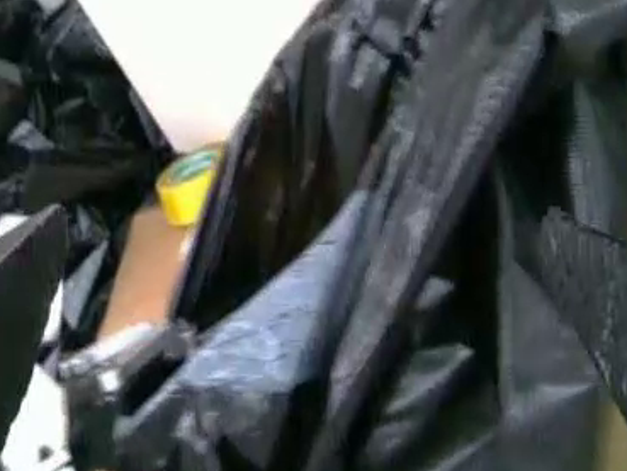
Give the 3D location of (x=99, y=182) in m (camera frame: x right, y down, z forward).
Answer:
(-0.321, -0.059, 0.787)

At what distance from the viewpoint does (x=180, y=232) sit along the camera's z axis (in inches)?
30.21

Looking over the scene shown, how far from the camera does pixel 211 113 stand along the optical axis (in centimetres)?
76.2

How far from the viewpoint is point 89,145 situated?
779mm

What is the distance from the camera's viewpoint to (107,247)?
78.8cm

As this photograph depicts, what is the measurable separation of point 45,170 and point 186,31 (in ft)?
0.846

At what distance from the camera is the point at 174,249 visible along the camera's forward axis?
759mm

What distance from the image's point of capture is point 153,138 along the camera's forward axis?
2.852ft

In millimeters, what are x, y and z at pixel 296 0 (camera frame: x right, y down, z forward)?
(-20, -188, 583)

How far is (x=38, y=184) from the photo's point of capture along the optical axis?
728 millimetres

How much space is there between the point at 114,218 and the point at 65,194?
81 mm

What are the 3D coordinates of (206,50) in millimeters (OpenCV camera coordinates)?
(-137, -176, 679)

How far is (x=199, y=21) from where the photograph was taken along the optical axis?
65.0 cm

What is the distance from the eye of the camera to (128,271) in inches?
30.92
